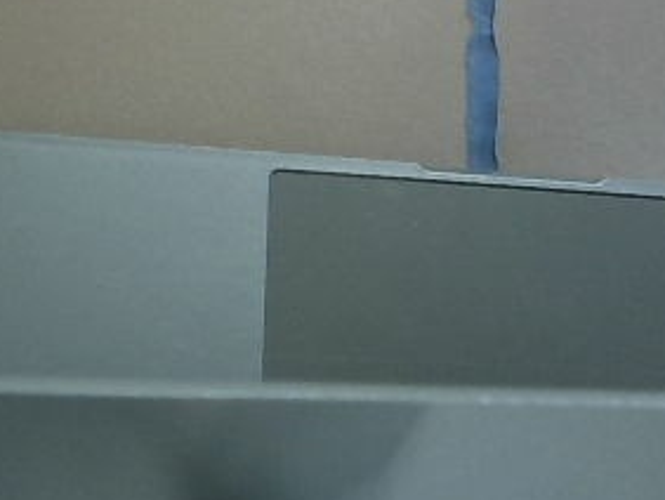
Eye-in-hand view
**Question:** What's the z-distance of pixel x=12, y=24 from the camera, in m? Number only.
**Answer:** 0.274

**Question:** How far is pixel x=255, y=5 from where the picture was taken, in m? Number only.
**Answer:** 0.295

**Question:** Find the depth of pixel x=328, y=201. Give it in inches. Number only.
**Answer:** 11.3

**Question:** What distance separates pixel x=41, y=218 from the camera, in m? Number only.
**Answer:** 0.264

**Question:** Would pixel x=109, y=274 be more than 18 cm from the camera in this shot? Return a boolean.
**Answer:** true

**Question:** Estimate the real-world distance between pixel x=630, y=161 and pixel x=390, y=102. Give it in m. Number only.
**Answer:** 0.074

